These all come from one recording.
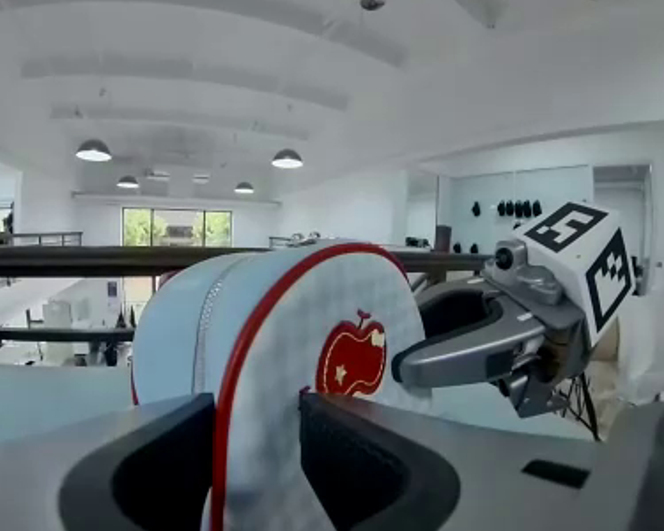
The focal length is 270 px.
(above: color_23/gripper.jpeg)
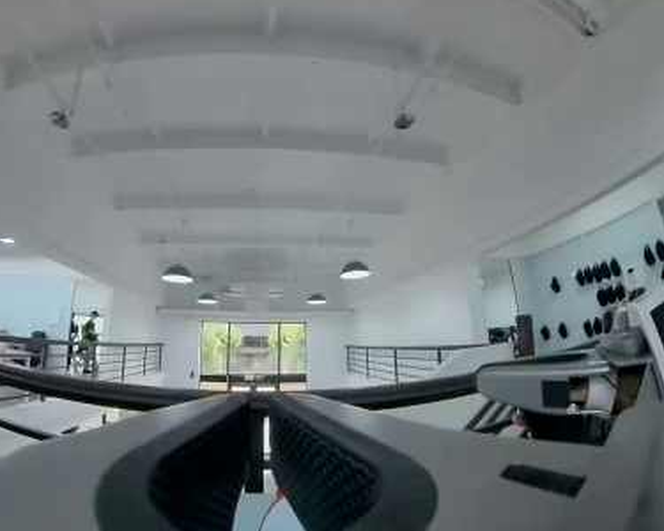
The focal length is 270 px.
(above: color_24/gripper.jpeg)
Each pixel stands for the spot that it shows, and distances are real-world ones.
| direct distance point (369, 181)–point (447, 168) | 4.4 ft |
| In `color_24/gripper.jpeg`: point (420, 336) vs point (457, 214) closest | point (457, 214) |
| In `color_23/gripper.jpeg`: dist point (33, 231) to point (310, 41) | 21.0 ft |
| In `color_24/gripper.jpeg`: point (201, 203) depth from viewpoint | 14.9 ft |
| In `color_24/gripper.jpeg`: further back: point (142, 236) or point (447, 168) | point (142, 236) |
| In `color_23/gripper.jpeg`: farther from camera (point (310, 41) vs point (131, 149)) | point (131, 149) |
